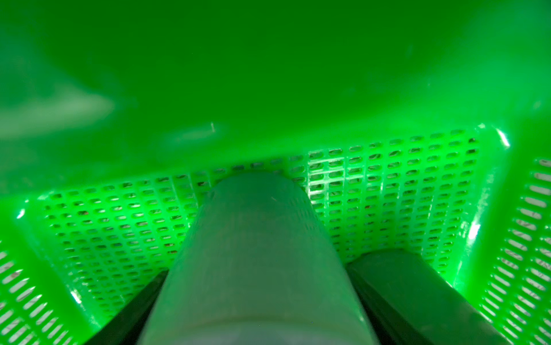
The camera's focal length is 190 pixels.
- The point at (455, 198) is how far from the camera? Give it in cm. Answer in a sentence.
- The distance from the camera to the point at (455, 198) is 12.3 centimeters.
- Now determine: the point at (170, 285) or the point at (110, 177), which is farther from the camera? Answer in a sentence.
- Between the point at (170, 285) and the point at (110, 177), the object deeper in the scene is the point at (110, 177).
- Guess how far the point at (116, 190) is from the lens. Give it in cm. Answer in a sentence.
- The photo places the point at (116, 190) at a depth of 11.7 centimeters.
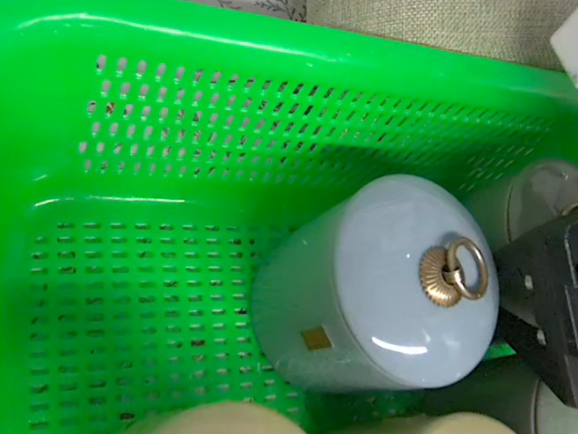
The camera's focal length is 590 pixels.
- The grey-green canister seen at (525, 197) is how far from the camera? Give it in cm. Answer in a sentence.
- The distance from the camera to the grey-green canister seen at (525, 197) is 27.8 centimeters.
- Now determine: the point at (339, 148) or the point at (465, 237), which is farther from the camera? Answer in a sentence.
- Between the point at (339, 148) and the point at (465, 237), the object deeper in the scene is the point at (339, 148).
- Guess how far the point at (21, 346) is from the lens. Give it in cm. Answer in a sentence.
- The photo places the point at (21, 346) at a depth of 23.9 centimeters.
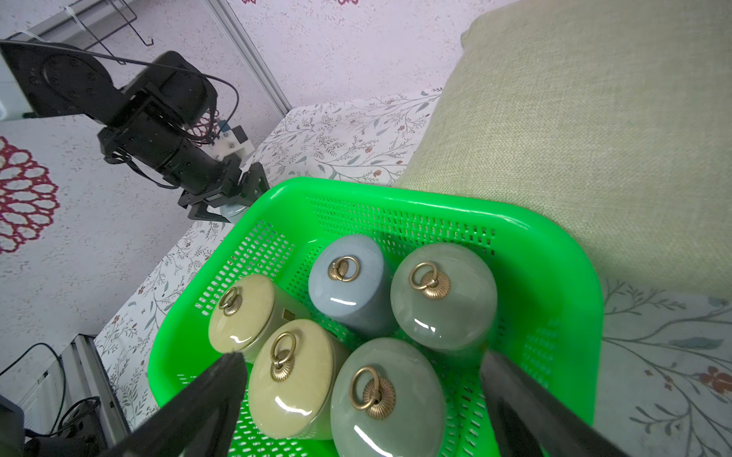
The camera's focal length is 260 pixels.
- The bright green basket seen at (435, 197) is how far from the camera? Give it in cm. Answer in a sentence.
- The distance from the camera to the bright green basket seen at (435, 197) is 23.9 centimeters.
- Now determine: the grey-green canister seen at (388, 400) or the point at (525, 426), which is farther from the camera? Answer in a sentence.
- Between the grey-green canister seen at (388, 400) and the point at (525, 426), the object deeper in the scene is the grey-green canister seen at (388, 400).
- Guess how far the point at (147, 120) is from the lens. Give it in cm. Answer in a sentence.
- The photo places the point at (147, 120) at a depth of 29.2 centimeters.
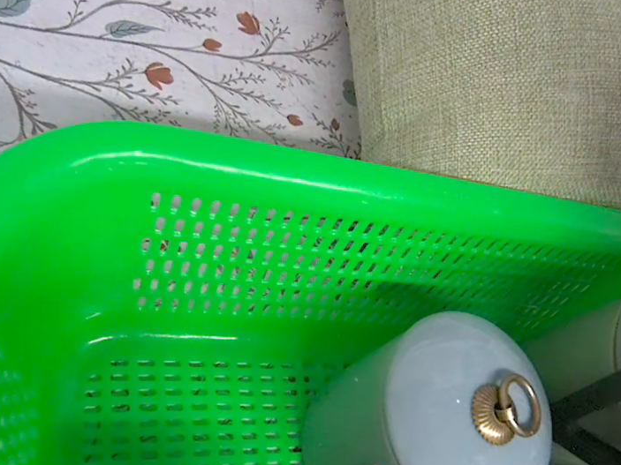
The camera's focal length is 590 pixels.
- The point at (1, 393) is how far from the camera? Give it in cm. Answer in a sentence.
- The distance from the camera to the point at (1, 393) is 18.7 centimeters.
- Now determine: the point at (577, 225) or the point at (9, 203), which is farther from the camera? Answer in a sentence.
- Between the point at (577, 225) and the point at (9, 203), the object deeper in the scene is the point at (577, 225).
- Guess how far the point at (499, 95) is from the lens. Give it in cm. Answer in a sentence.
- The photo places the point at (499, 95) at a depth of 28.7 centimeters.
